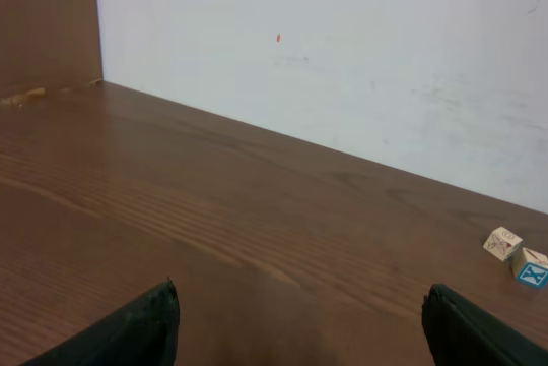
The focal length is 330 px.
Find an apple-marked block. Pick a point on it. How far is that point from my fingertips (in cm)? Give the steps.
Where the fingertips would meet: at (299, 300), depth ≈ 9.5 cm
Apple-marked block: at (501, 243), depth ≈ 42.9 cm
Ahead = object depth - fingertip depth = 42.9 - 9.5 = 33.4 cm
Right of the fingertips ≈ 26.2 cm
Down from the fingertips ≈ 4.4 cm
Total distance = √(ahead² + right² + down²) = √(33.4² + 26.2² + 4.4²) = 42.7 cm
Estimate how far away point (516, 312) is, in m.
0.356
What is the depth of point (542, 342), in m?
0.328
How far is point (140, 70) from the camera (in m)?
0.648
